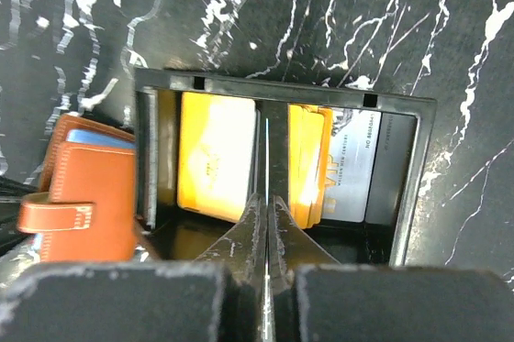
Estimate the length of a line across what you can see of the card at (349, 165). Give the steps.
True size ≈ 3.2 cm
Opposite edges: (328, 163), (371, 167)
Apparent size = sqrt((371 - 328)^2 + (167 - 163)^2) = 43 px
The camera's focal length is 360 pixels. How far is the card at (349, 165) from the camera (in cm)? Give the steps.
Distance from the camera = focal length * true size / apparent size = 360 * 3.2 / 43 = 26.8 cm
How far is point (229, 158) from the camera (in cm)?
25.3
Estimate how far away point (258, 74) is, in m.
0.26
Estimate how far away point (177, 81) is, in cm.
19.1
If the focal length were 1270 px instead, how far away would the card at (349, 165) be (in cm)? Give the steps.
Distance from the camera = focal length * true size / apparent size = 1270 * 3.2 / 43 = 94.5 cm
